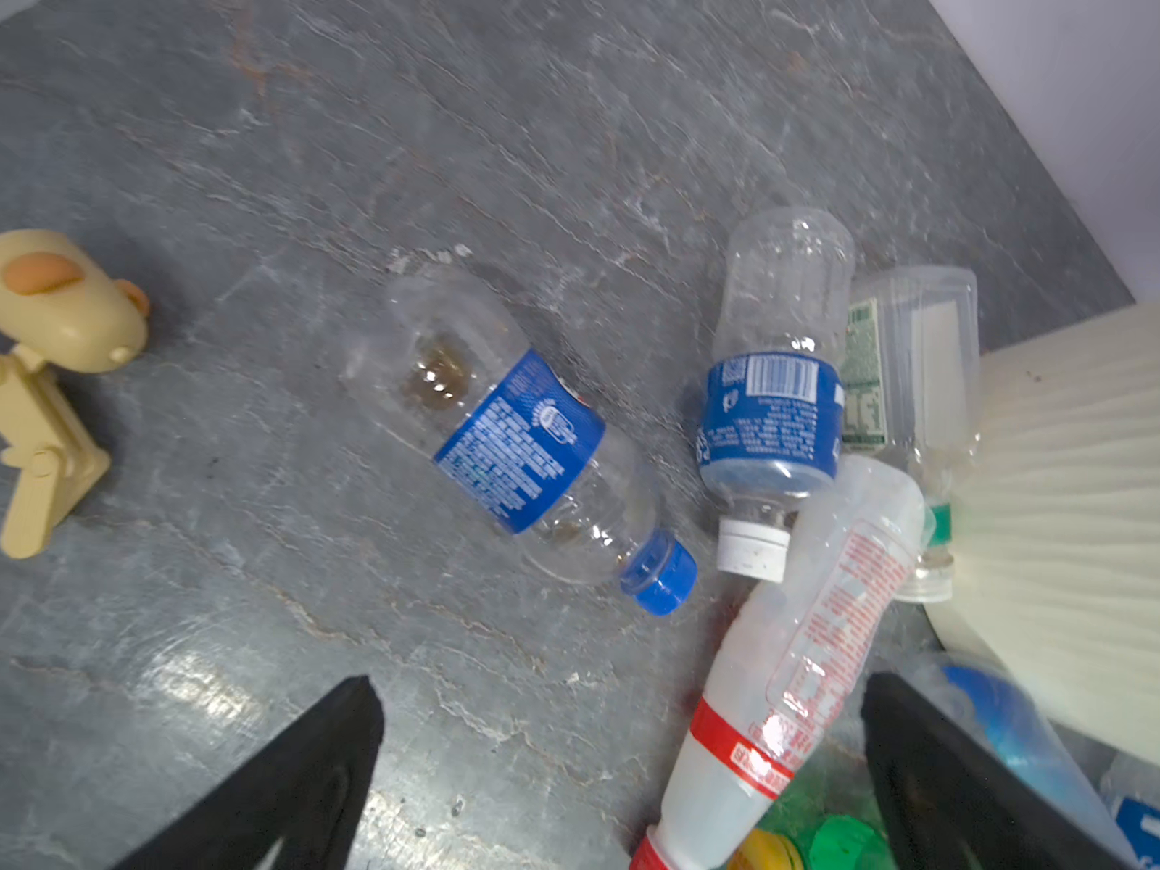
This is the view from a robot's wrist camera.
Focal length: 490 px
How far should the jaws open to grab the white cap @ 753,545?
I'd say 1.1 inches.
